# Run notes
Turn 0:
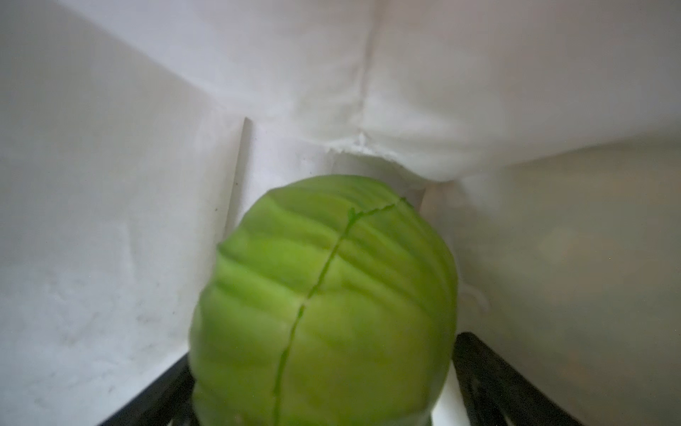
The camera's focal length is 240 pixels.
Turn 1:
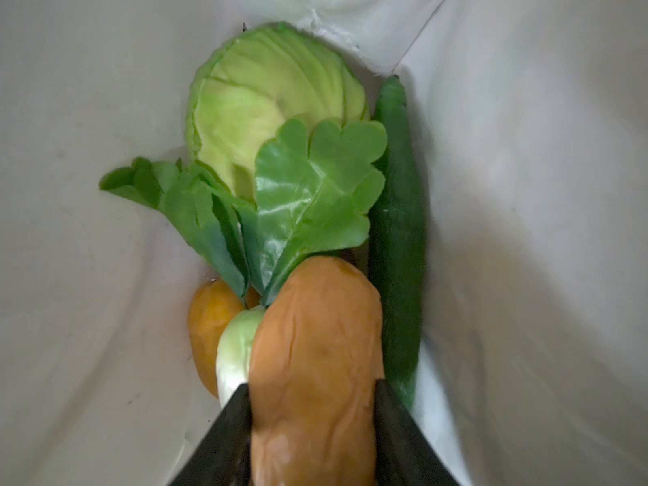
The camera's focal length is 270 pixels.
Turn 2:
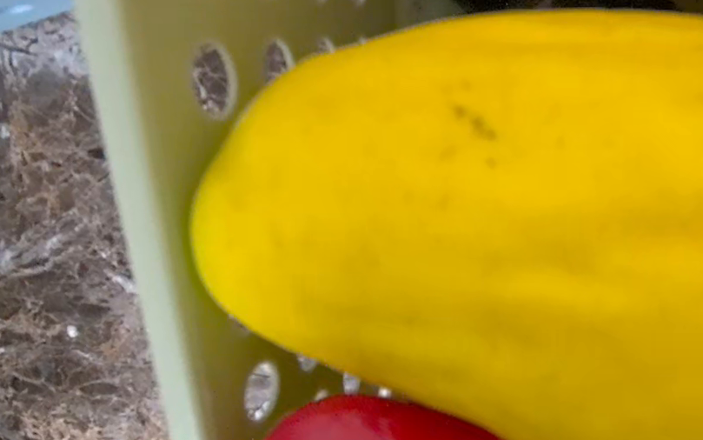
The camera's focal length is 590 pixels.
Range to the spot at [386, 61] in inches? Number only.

2.7

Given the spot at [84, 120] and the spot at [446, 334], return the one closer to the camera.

spot at [446, 334]

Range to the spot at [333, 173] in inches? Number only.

2.6

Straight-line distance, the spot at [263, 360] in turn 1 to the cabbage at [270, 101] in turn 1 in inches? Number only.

3.4

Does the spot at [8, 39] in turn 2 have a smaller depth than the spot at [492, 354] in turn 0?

no

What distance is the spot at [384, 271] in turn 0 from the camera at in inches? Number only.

2.7

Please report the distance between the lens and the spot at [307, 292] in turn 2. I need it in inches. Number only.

2.7

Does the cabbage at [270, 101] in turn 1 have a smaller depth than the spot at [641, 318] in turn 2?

no

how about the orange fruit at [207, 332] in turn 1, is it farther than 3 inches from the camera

yes

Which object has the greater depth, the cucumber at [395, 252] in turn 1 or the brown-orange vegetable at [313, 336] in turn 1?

cucumber

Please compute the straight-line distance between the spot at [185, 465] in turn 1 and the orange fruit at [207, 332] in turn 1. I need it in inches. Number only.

3.6

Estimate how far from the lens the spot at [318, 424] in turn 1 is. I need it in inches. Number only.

2.8

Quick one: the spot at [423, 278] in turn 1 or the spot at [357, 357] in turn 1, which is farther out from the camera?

spot at [423, 278] in turn 1

